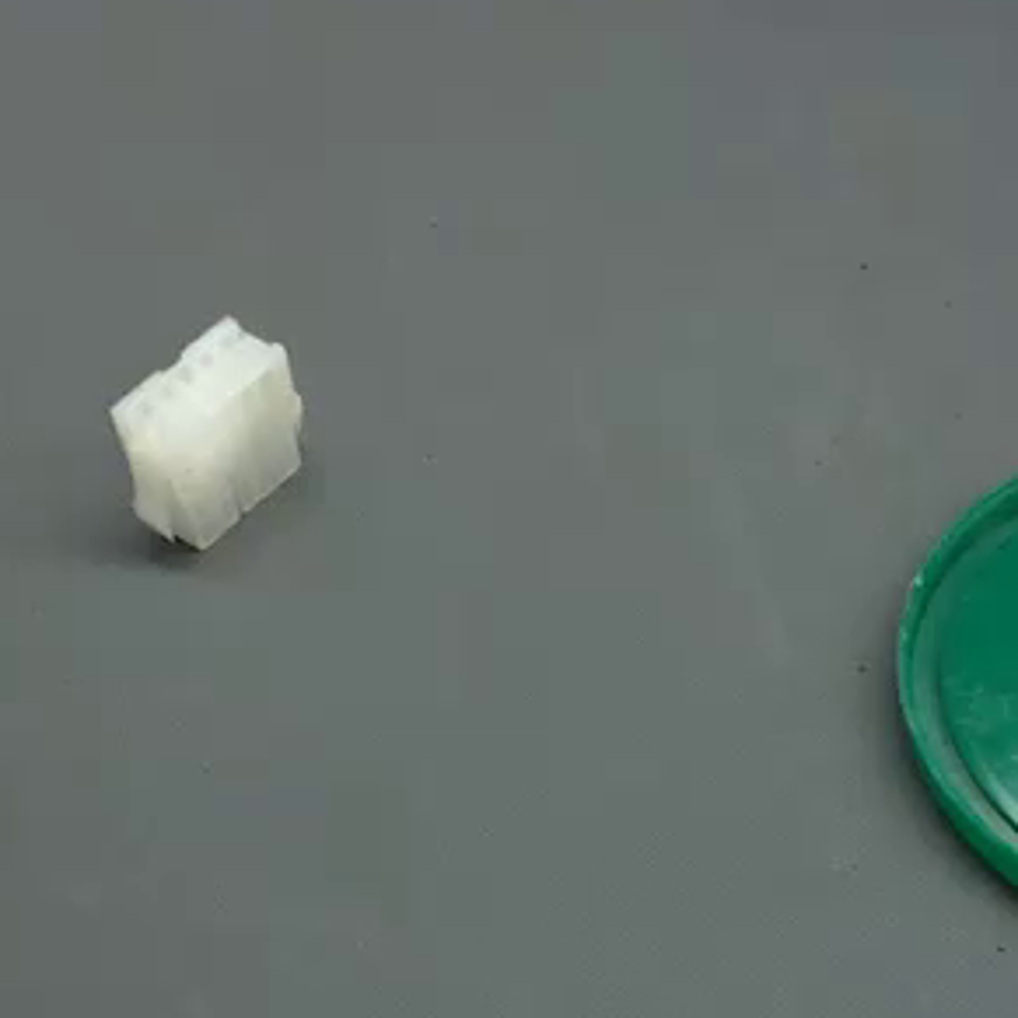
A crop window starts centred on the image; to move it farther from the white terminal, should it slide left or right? right
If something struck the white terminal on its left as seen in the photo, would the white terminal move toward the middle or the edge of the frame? the middle
